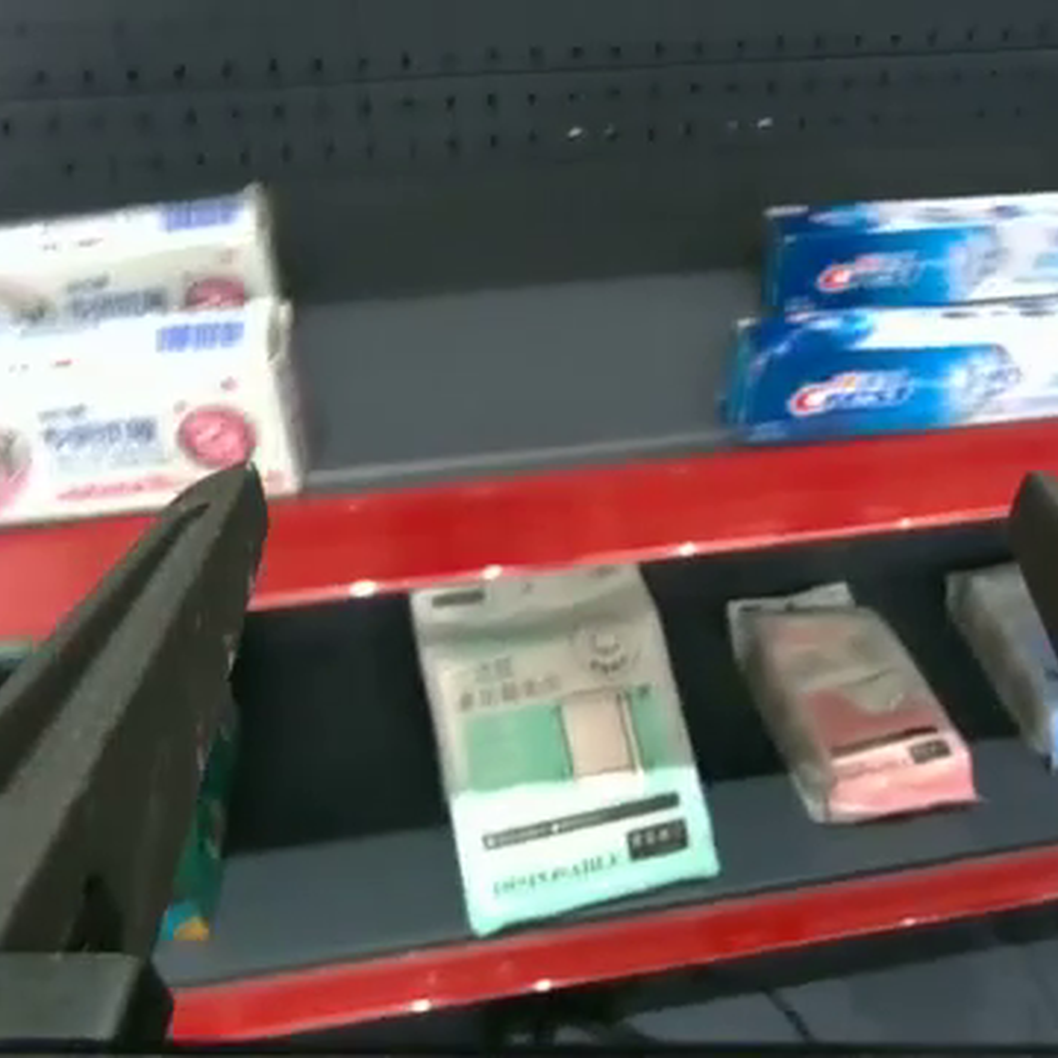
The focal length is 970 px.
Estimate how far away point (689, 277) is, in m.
0.484
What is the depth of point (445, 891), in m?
0.657
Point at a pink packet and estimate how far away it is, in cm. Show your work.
Pixel: (850, 706)
Edges: (800, 593), (902, 812)
Size in pixels = √((902 - 800)² + (812 - 593)²) = 242 px
Physical size ≈ 19.6 cm
Depth = focal length · physical size / size in pixels = 970 · 19.6 / 242 = 78.6 cm
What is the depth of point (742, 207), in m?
0.540
